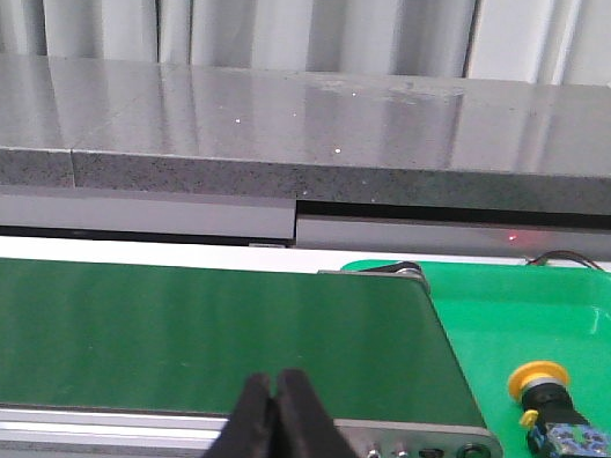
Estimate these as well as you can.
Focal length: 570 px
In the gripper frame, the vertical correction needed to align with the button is 13.5 cm down.
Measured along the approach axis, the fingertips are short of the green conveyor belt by 19.9 cm.
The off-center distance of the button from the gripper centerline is 16.0 cm right.
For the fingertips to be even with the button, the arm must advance 18.1 cm.
